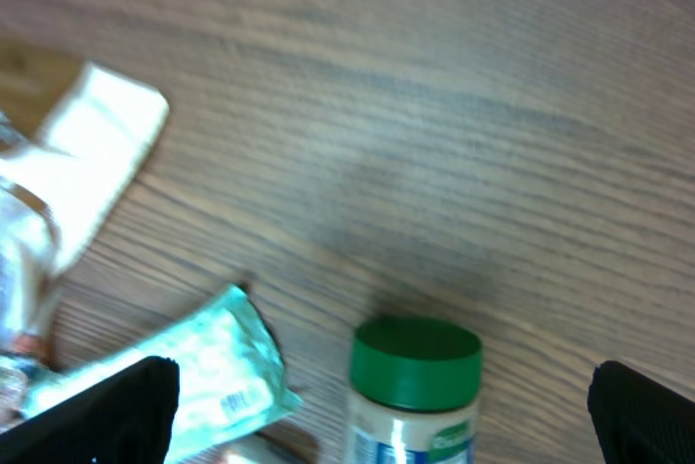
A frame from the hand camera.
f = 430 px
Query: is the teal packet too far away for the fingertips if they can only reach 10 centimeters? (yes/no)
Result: yes
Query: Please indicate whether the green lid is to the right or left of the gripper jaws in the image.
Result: right
